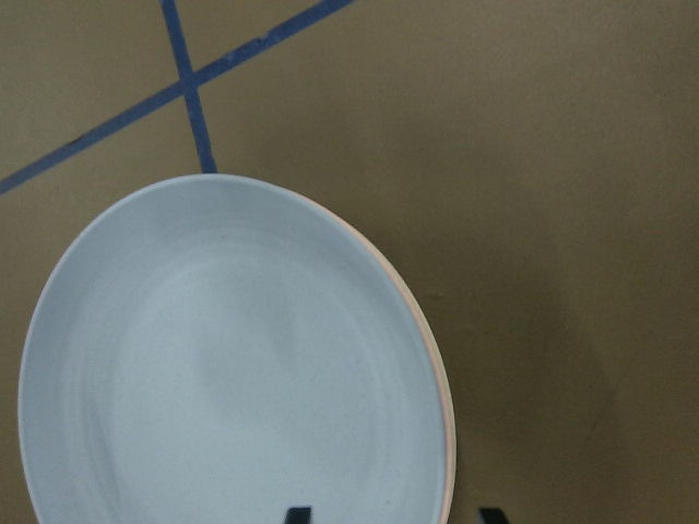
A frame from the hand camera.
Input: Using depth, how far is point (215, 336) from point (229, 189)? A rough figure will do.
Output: Between point (215, 336) and point (229, 189), the distance is 8 cm.
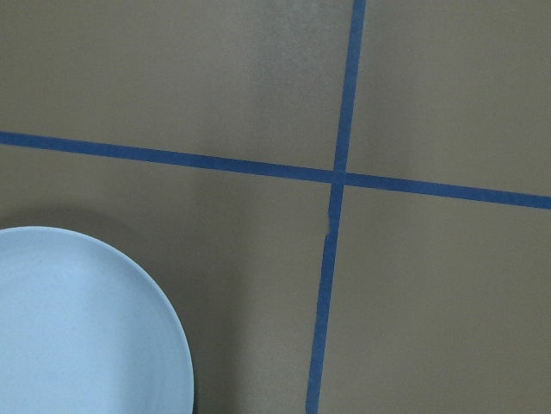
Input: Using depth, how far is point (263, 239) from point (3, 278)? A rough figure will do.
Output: Between point (263, 239) and point (3, 278), the distance is 20 cm.
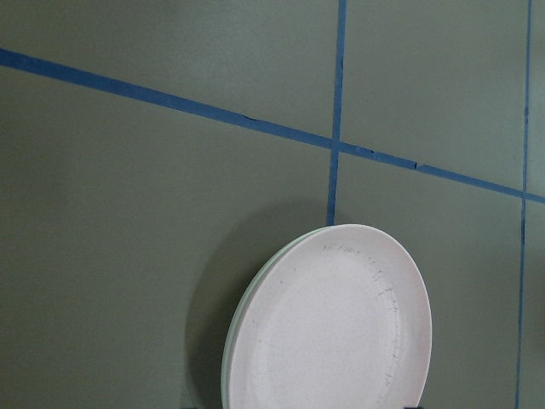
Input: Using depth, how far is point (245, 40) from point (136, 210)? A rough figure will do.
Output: Between point (245, 40) and point (136, 210), the distance is 17 cm.
